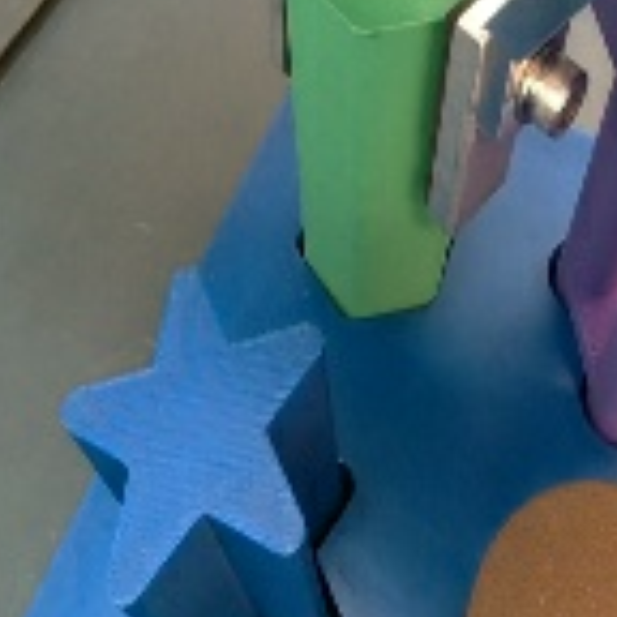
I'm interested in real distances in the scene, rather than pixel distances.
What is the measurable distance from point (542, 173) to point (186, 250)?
128mm

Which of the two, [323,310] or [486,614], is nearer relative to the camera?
[486,614]

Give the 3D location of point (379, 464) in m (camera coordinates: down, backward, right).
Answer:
(0.026, -0.153, 0.016)

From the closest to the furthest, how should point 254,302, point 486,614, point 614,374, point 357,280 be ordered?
point 486,614, point 614,374, point 357,280, point 254,302

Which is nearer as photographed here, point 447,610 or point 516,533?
point 516,533

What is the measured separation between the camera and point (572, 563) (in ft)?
0.305

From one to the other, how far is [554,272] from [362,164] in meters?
0.068

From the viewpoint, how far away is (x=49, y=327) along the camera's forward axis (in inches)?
9.43

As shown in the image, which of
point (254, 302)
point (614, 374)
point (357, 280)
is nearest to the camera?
point (614, 374)

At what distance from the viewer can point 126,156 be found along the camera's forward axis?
26.9 centimetres

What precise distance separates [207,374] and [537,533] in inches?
2.12

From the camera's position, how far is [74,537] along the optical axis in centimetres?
15.5

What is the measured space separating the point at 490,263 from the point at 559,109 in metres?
0.067

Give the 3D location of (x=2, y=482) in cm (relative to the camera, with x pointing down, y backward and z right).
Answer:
(4.1, -21.8, -9.6)

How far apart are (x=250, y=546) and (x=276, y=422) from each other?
1.5cm

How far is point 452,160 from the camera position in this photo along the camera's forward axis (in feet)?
0.380

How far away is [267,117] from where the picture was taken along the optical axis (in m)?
0.271

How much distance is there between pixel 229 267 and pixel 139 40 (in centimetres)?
15.3

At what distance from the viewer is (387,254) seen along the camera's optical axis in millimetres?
145

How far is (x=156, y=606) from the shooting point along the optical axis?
0.102m

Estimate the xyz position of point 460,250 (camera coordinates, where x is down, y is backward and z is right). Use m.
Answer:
(-0.011, -0.174, 0.040)

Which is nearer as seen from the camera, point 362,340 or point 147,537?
point 147,537

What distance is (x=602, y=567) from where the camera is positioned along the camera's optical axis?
9.2cm
